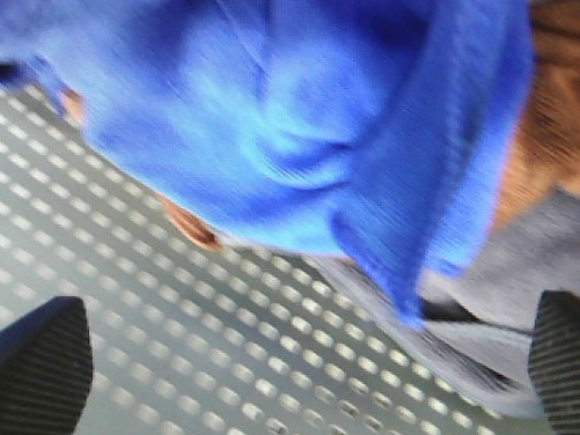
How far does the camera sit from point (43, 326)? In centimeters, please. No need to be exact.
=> about 10 centimeters
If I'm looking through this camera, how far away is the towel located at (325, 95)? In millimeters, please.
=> about 170 millimeters
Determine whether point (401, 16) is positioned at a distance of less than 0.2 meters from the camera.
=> yes
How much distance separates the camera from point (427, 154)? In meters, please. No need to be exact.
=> about 0.13 meters
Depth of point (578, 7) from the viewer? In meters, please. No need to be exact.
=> about 0.15 meters
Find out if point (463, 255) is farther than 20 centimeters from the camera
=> no
